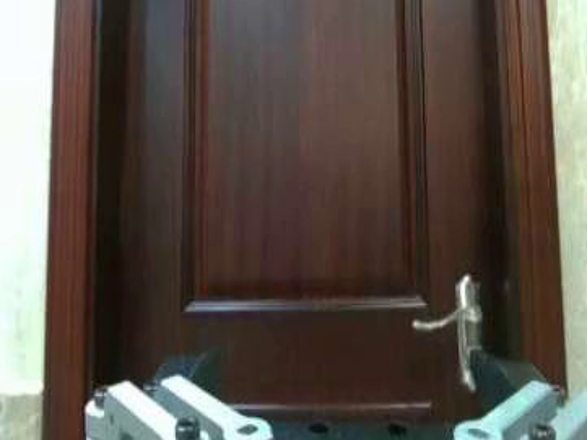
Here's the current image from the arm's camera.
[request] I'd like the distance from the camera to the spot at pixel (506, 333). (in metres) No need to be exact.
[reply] It's 0.84 m away.
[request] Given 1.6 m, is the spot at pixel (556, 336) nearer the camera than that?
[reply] yes
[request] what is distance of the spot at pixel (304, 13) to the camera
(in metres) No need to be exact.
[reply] 0.96 m or so.
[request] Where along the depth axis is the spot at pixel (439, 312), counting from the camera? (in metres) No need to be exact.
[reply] 0.90 m.
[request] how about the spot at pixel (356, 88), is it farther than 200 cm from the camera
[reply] no
